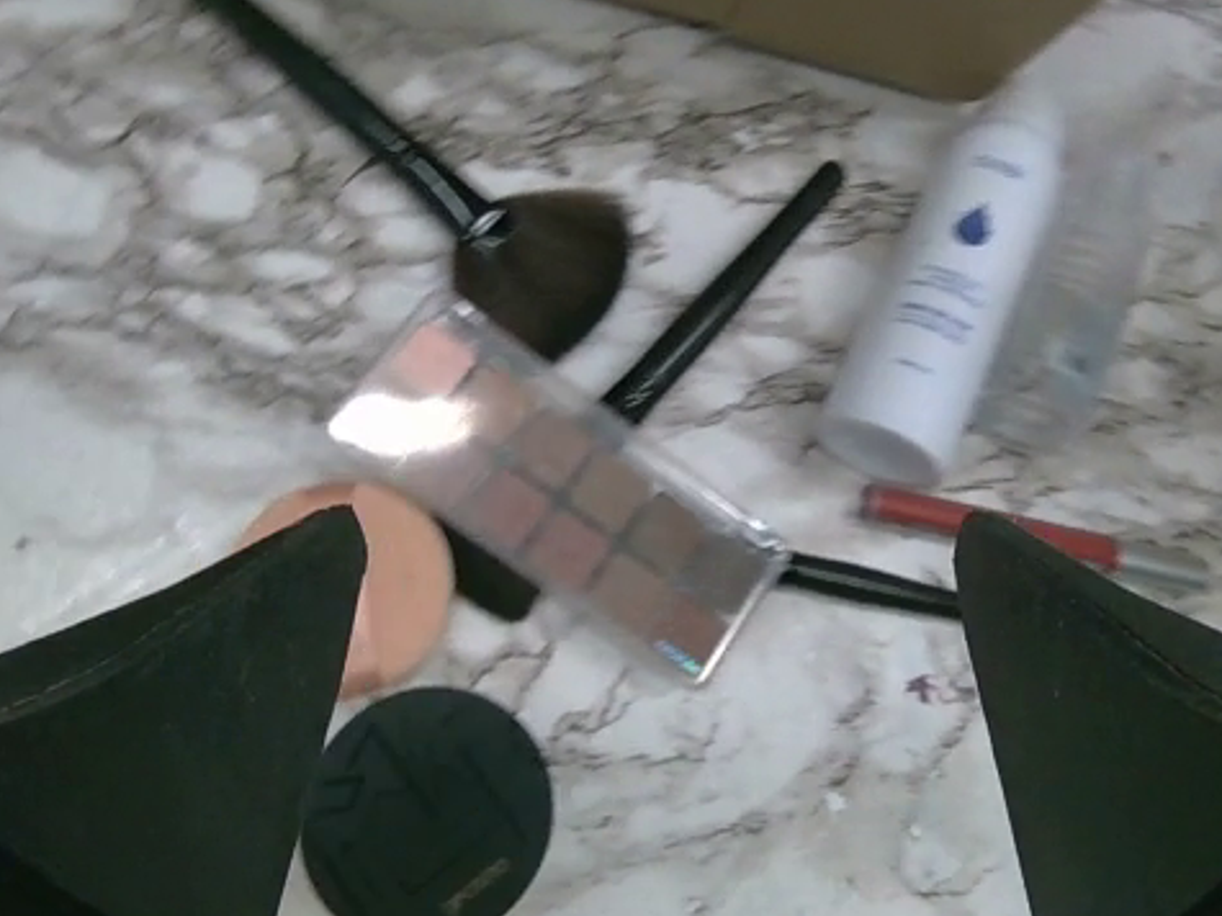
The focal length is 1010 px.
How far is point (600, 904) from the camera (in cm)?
28.3
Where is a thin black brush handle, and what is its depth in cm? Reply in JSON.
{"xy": [446, 194], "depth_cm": 31.1}
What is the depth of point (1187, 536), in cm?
37.3
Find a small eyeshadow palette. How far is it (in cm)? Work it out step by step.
Pixel: (464, 420)
Opposite edges: (381, 359), (738, 625)
Size in pixels = sqrt((738 - 381)^2 + (625 - 359)^2) = 445 px
Physical size ≈ 12.8 cm
Depth = focal length * physical size / size in pixels = 1010 * 12.8 / 445 = 29.1 cm
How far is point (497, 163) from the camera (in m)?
0.329
